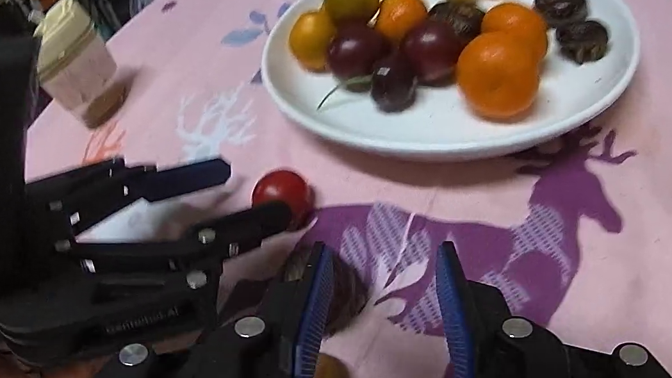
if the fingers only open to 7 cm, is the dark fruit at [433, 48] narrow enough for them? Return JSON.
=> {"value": true}
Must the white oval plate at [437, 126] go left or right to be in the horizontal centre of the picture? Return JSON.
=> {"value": "left"}
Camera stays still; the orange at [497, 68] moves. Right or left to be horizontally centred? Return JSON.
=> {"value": "left"}
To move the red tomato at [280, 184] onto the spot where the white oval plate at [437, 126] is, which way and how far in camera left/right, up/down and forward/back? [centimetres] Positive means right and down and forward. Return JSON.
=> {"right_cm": 8.3, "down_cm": -3.1, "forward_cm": 2.3}
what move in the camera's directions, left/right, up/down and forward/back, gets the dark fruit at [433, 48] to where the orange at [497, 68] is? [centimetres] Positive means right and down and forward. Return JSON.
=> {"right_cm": 2.8, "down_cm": 1.8, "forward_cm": -3.3}
